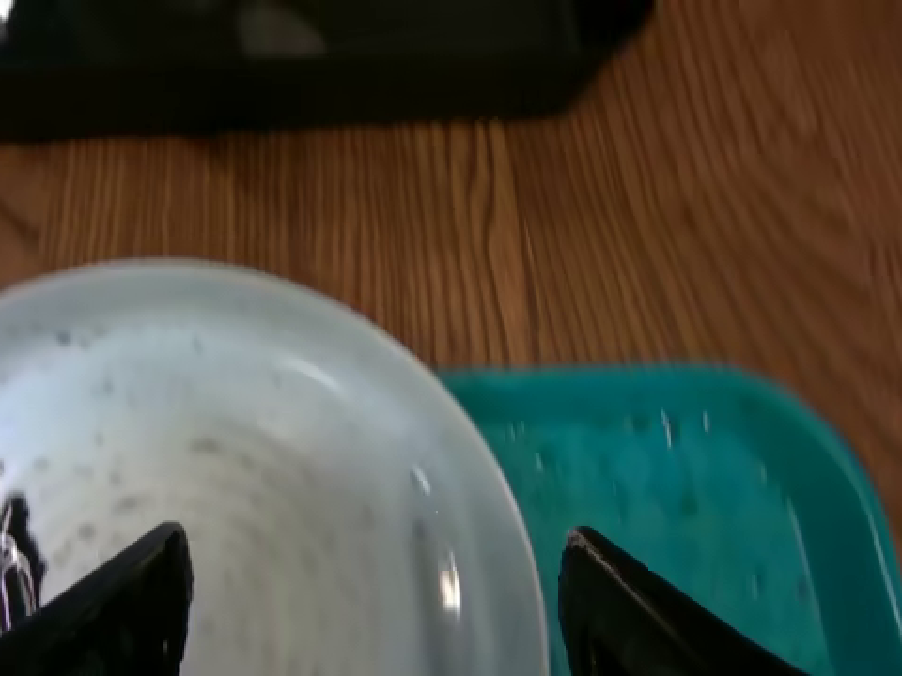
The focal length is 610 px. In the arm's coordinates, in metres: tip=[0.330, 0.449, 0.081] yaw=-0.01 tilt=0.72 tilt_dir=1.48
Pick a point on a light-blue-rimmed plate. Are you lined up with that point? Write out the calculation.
Light-blue-rimmed plate: pixel (153, 468)
Going straight down, the gripper lands at: (352, 540)
Gap right in the image ≈ -0.056 m
Gap up in the image ≈ 0.018 m
Image right, in the arm's axes = (cos(yaw), sin(yaw)) = (cos(-0.01), sin(-0.01)) = (1.000, -0.010)
Image up, in the arm's axes = (-sin(yaw), cos(yaw)) = (0.010, 1.000)
Move = gap right × image right + gap up × image up = -0.056 × (1.000, -0.010) + 0.018 × (0.010, 1.000) = (-0.056, 0.019) m
New position = tip + move = (0.330, 0.449) + (-0.056, 0.019) = (0.274, 0.468) m
Distance to move = √((-0.056)² + 0.019²) = 0.059 m
Lined up (within 0.02 m)? 0.059 ≥ 0.02, so no
